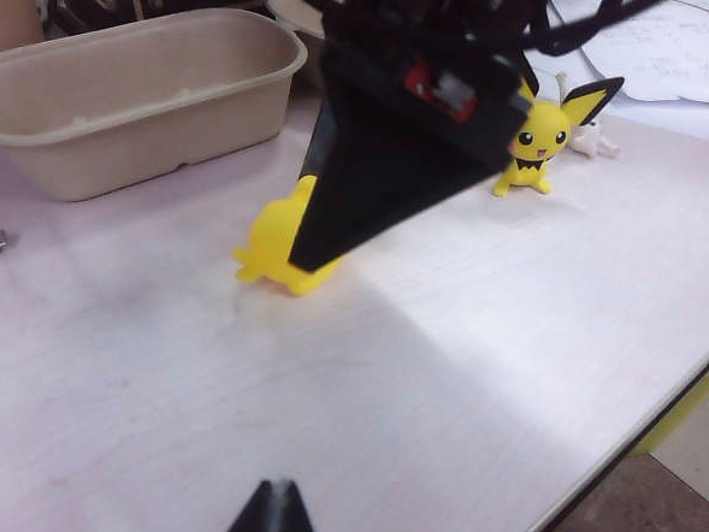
Operator: Are the gripper fingertips closer than 10 centimeters to the duck? (Y/N)
Robot: N.
Operator: How far forward of the tool tip is the paper box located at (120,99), along the tool axis (cm)? Digits only.
Robot: 29.7
Operator: In the gripper's frame of reference, is the paper box up or down from the jaws' axis, and how much (cm)? Digits only. Use signs: + is down.
Robot: -1.1
